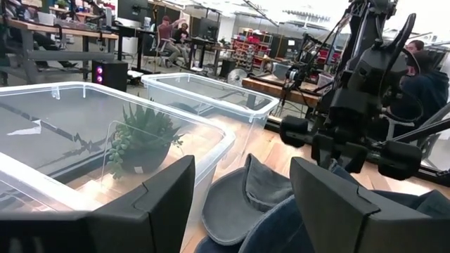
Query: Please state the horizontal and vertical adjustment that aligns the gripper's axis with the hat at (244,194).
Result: right by 0.7 in / down by 6.9 in
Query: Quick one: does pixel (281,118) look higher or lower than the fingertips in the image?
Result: higher
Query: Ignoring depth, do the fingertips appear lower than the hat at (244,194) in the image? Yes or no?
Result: no
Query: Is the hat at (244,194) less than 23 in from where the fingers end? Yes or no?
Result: yes
